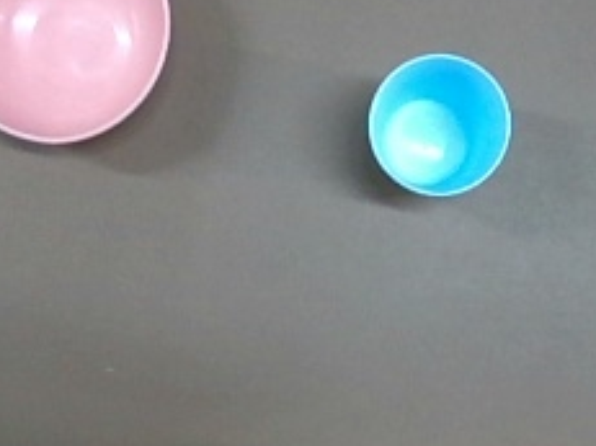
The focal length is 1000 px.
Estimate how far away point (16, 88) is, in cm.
60.2
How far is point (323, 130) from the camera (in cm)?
62.0
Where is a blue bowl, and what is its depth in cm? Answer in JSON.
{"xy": [437, 125], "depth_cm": 60.9}
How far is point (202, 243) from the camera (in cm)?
62.5
